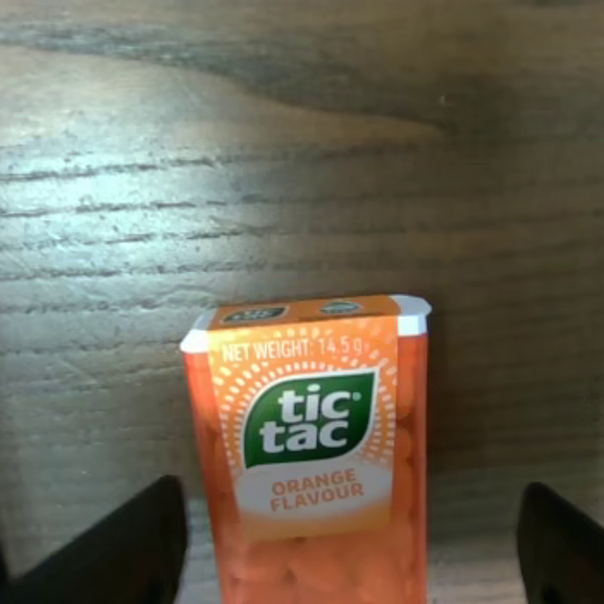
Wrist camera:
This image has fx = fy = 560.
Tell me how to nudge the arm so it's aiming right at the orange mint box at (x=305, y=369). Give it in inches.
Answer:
left: 0.2 in and up: 1.2 in
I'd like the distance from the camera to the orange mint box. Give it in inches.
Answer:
3.2 in
